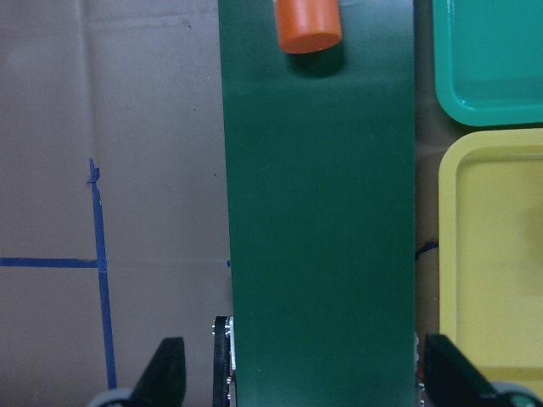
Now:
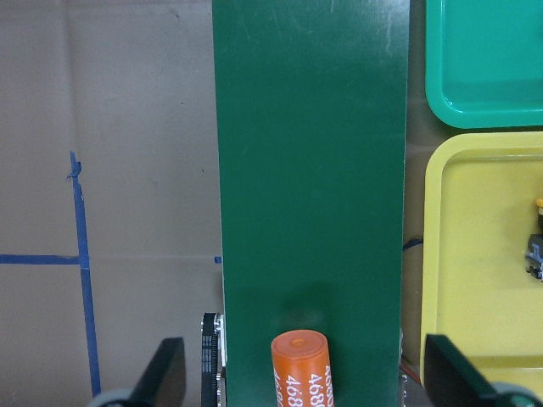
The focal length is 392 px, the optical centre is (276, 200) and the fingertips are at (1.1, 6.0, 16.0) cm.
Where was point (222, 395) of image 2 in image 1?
[232, 399]
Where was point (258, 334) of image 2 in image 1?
[266, 338]
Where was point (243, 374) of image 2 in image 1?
[253, 378]
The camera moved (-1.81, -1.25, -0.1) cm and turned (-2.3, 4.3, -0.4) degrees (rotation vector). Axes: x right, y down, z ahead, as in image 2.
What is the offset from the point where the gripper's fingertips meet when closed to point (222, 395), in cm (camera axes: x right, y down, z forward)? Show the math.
Same point in image 1: (232, 399)
Lens distortion: small
Corrected for the turn = (232, 399) rotated by (2.3, -4.3, 0.4) degrees = (202, 381)
Parallax in x = 202 - 222 = -20 px
Pixels from centre = 202 - 276 = -74 px
Depth = (focal length · move right - pixels from centre · move ahead) / parallax = (392 · (-1.81) - (-74) · (-0.1)) / (-20) = (-709.52 - 7.4) / (-20) = -716.92 / (-20) = 35.8 cm
Right of the camera = (x - centre x) · depth / focal length = (222 - 276) · 35.8 / 392 = -4.9 cm
Down from the camera = (y - centre y) · depth / focal length = (395 - 200) · 35.8 / 392 = 17.8 cm
From the fingertips = (right, down, depth) - fingertips = (-4.9, 17.8, 35.8) - (1.1, 6.0, 16.0) = (-6.0, 11.8, 19.8) cm
Between the fingers? no
